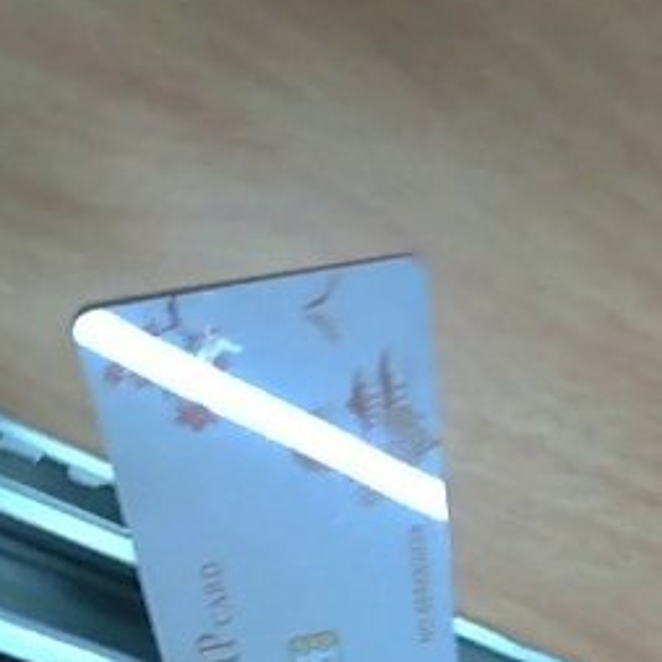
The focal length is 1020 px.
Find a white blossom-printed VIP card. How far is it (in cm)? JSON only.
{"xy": [269, 407], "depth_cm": 16.5}
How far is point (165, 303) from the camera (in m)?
0.154
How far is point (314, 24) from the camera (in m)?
0.138
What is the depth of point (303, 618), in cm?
18.7
